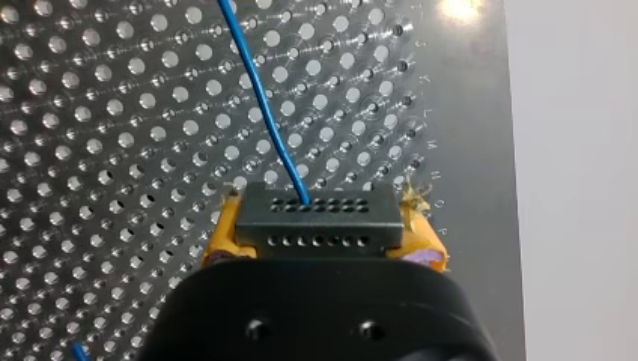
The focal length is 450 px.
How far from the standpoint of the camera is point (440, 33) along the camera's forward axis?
0.287 metres

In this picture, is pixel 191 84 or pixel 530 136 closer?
pixel 191 84

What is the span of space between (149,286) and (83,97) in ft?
0.469

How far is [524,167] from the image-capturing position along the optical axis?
1.081 ft

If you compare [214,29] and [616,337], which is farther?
[616,337]

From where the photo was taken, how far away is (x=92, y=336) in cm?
35.3

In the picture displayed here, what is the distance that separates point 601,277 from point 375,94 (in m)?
0.239

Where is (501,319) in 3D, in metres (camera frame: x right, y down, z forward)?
(0.140, 0.098, 0.352)

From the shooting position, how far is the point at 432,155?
311 millimetres

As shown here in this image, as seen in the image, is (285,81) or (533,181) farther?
(533,181)

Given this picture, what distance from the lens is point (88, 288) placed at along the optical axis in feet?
1.109

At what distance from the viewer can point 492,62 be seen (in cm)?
29.3

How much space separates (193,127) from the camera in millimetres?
305

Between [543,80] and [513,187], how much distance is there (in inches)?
2.99

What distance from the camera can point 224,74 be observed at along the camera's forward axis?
0.962 feet

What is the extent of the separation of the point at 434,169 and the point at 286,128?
10.6 centimetres

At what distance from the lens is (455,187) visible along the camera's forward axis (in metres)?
0.318

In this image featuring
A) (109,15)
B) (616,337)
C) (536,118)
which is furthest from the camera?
(616,337)

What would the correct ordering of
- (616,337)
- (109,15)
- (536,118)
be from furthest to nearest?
(616,337)
(536,118)
(109,15)

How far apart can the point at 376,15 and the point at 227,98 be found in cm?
10.8

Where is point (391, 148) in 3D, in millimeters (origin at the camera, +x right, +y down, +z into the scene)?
(49, -31, 309)

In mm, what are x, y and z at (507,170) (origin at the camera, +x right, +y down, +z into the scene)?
(131, -16, 317)

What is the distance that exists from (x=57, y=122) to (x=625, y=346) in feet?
1.559
